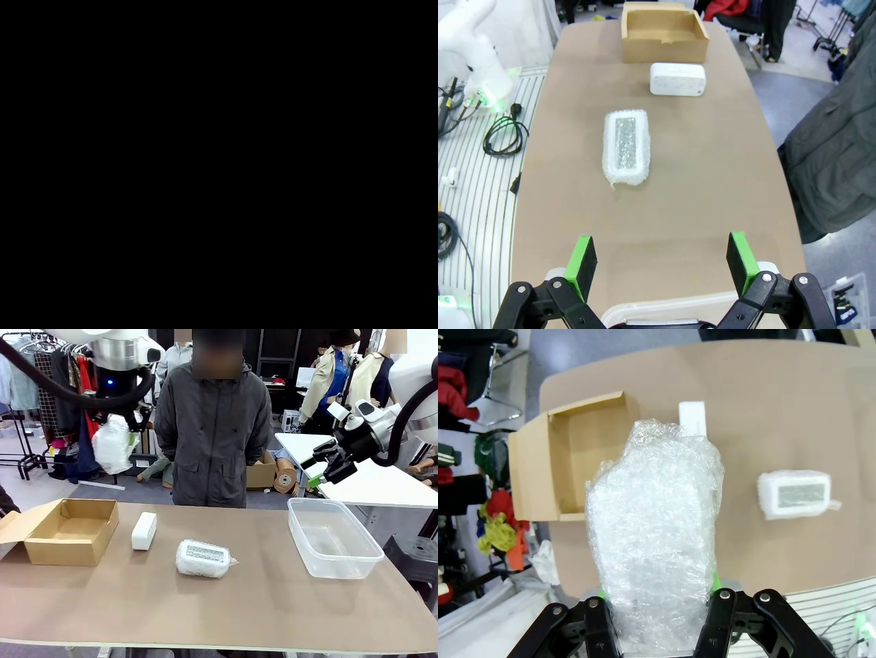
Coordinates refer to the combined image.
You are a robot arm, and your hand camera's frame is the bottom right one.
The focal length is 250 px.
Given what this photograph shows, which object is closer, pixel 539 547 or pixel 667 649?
pixel 667 649

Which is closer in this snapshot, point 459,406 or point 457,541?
point 459,406

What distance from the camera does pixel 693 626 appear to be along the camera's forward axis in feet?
0.347

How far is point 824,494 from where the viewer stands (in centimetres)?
42.1

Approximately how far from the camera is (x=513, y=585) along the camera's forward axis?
1686mm

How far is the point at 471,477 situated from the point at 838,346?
1.857 meters

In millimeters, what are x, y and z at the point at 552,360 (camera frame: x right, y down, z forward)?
(-792, -1014, 1541)

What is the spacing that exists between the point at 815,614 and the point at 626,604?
0.788 metres

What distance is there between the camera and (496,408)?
1674mm

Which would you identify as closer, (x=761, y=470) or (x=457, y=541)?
(x=761, y=470)

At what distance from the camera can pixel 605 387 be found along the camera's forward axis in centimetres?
54.5

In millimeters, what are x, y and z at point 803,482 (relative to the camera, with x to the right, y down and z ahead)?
(276, -29, 418)

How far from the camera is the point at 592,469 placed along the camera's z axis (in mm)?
566

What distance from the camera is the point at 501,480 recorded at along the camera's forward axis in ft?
4.984

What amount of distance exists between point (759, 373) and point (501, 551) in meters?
1.797

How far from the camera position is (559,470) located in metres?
0.529

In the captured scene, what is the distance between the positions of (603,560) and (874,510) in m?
0.639
